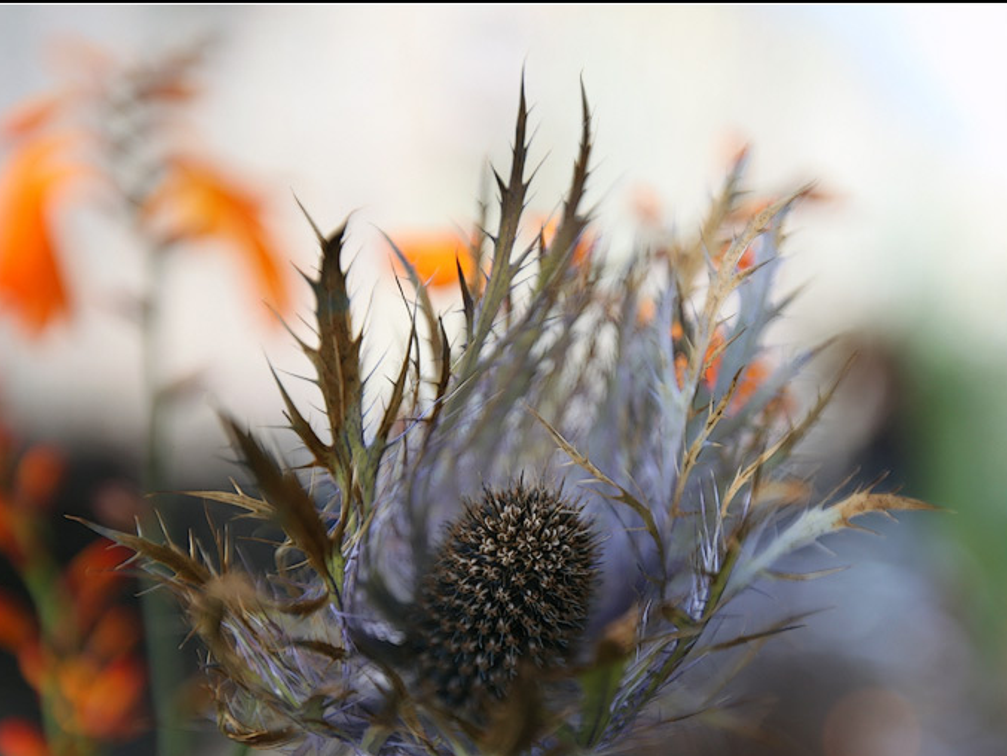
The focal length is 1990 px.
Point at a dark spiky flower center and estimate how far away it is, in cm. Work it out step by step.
Pixel: (503, 593)
Edge pixels: (446, 703), (557, 494)
Size in the image = sqrt((557 - 446)^2 + (703 - 494)^2) = 237 px
Physical size ≈ 3.3 cm
Depth = focal length * physical size / size in the image = 1990 * 3.3 / 237 = 27.7 cm
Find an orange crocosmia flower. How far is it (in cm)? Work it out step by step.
Pixel: (26, 234)
Edge pixels: (15, 322), (39, 134)
Size in the image = sqrt((39 - 15)^2 + (322 - 134)^2) = 190 px
Physical size ≈ 3.2 cm
Depth = focal length * physical size / size in the image = 1990 * 3.2 / 190 = 33.5 cm
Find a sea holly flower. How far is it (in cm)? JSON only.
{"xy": [516, 564], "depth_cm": 27.9}
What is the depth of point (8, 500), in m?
0.352
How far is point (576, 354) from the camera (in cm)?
30.4
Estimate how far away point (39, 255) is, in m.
0.336
